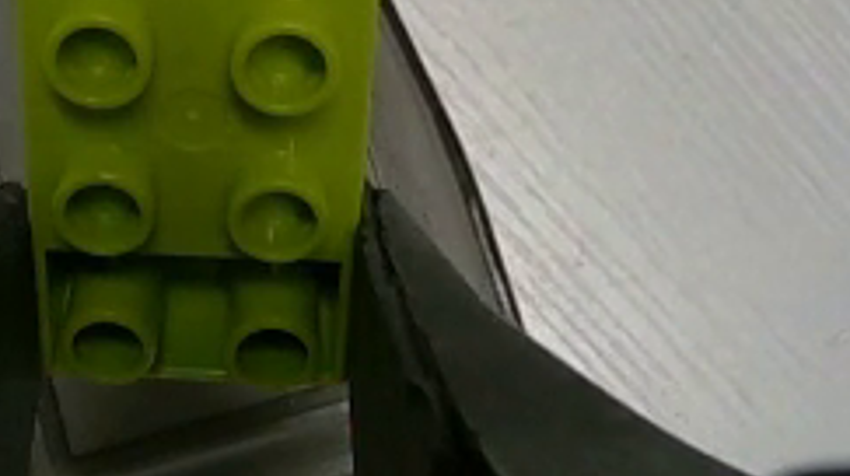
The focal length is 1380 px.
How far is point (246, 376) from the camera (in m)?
0.14
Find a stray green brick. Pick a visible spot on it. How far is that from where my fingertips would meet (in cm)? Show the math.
Where the fingertips would meet: pixel (198, 222), depth ≈ 14.9 cm
Stray green brick: pixel (197, 15), depth ≈ 12.3 cm
Ahead = object depth - fingertip depth = 12.3 - 14.9 = -2.6 cm
Right of the fingertips ≈ 0.1 cm
Down from the fingertips ≈ -2.1 cm
Distance = √(ahead² + right² + down²) = √((-2.6)² + 0.1² + (-2.1)²) = 3.3 cm
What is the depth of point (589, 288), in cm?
24.1
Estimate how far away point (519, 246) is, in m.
0.24
